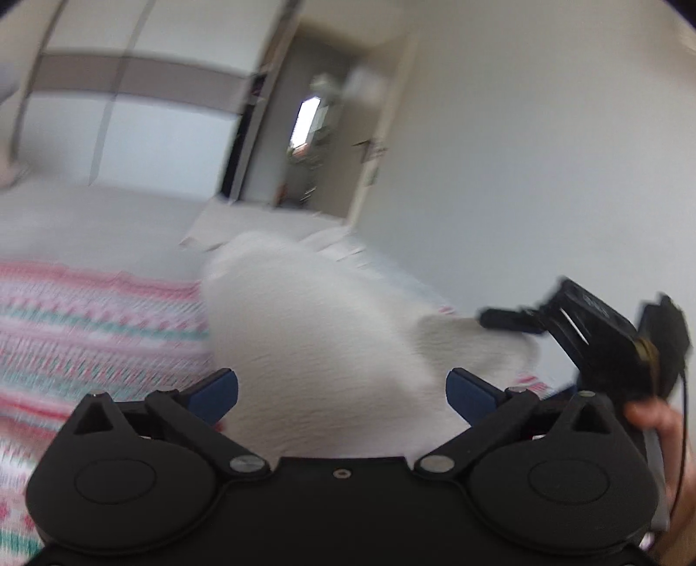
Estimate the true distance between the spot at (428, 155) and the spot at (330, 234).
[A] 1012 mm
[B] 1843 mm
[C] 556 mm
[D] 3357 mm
[A] 1012 mm
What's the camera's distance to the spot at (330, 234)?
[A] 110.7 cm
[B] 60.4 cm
[A] 110.7 cm
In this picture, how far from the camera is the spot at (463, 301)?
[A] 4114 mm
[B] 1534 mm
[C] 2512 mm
[B] 1534 mm
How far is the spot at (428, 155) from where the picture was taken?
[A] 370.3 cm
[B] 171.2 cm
[B] 171.2 cm
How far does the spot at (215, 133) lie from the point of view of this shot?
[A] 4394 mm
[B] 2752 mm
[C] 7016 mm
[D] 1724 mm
[D] 1724 mm
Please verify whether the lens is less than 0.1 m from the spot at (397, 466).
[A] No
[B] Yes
[B] Yes
